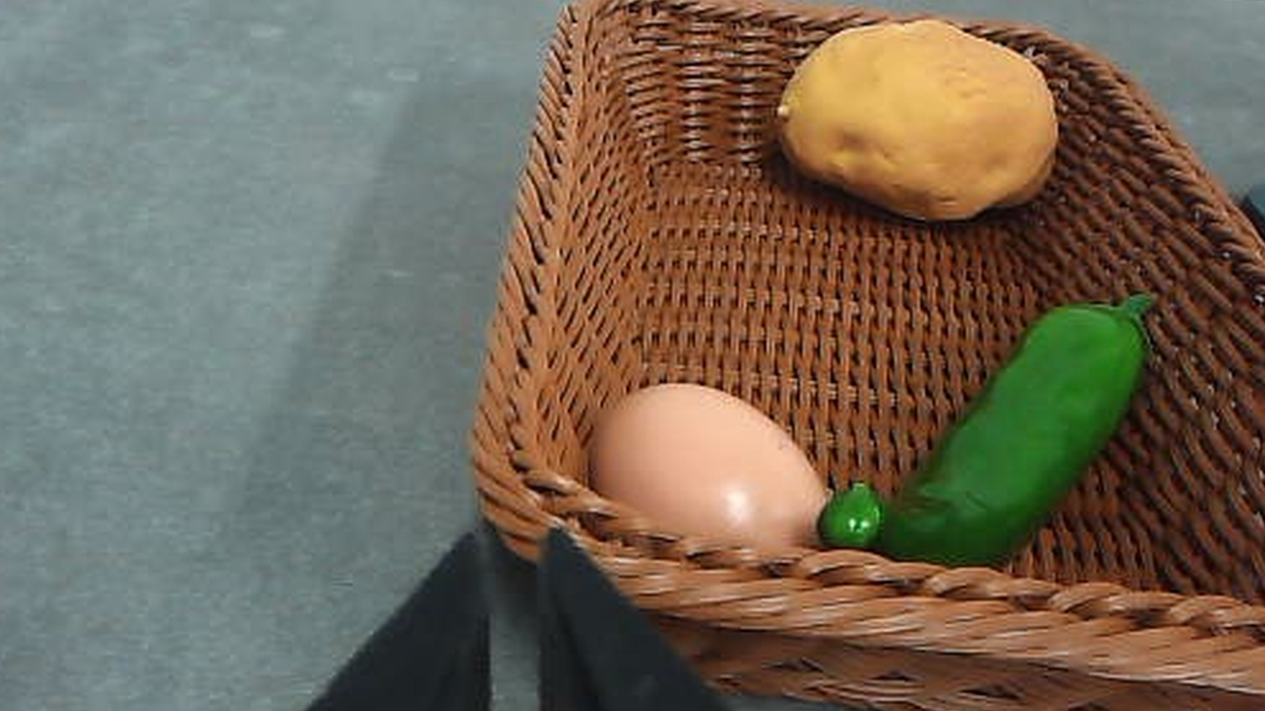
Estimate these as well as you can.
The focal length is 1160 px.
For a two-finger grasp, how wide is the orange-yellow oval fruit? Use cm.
6
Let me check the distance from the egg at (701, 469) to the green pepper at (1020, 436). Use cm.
8
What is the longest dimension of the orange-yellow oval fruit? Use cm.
9
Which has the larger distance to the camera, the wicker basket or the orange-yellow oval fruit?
orange-yellow oval fruit
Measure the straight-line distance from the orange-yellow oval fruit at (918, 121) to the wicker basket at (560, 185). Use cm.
13
